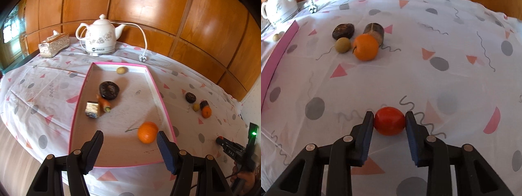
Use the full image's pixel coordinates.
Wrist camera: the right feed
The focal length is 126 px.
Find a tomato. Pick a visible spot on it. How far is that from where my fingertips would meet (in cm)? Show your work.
Where the fingertips would meet: pixel (390, 116), depth ≈ 12.9 cm
Tomato: pixel (390, 123), depth ≈ 10.7 cm
Forward = object depth - fingertip depth = 10.7 - 12.9 = -2.2 cm
Right of the fingertips ≈ 0.0 cm
Down from the fingertips ≈ 0.1 cm
Distance = √(forward² + right² + down²) = √((-2.2)² + 0.0² + 0.1²) = 2.2 cm
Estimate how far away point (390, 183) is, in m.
0.089
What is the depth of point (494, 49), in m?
0.176
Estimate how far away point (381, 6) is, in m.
0.277
